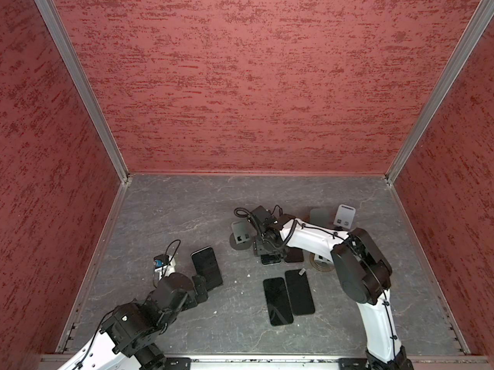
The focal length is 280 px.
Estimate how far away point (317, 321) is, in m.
0.845
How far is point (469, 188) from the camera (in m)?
0.844
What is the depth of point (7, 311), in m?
0.661
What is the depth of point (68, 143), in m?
0.884
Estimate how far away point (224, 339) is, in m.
0.815
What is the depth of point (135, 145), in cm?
115.4
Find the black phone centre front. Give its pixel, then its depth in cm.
(299, 289), 90.3 cm
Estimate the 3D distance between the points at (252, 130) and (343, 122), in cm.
34.7
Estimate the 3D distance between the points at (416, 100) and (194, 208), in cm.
90.6
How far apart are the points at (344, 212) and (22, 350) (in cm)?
101.8
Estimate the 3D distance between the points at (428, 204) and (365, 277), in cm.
65.6
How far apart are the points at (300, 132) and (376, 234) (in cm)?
48.3
